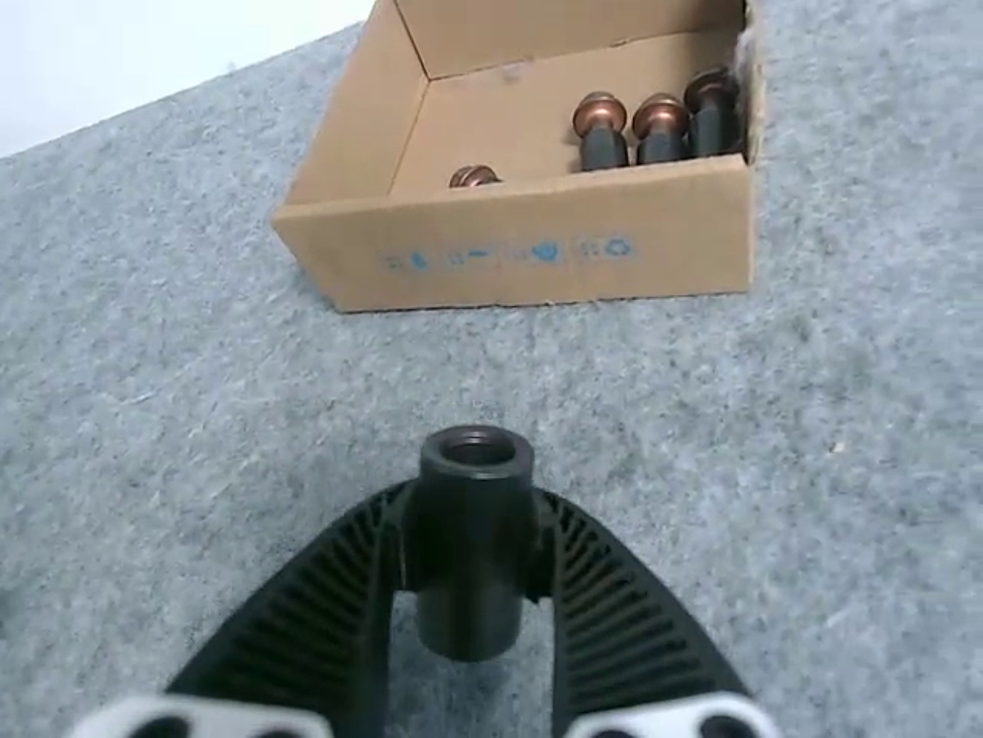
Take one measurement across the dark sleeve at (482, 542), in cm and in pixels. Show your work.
Actual size: about 2.4 cm
Endpoints: (399, 547), (542, 539)
Size in pixels = sqrt((542 - 399)^2 + (547 - 539)^2) = 143 px
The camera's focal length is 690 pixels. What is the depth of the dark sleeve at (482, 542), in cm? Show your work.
Distance = focal length * actual size / size in pixels = 690 * 2.4 / 143 = 11.6 cm
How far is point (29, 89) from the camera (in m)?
0.434
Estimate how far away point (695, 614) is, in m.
0.170
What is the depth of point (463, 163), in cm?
30.2
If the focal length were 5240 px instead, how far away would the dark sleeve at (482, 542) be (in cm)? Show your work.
Distance = focal length * actual size / size in pixels = 5240 * 2.4 / 143 = 87.9 cm
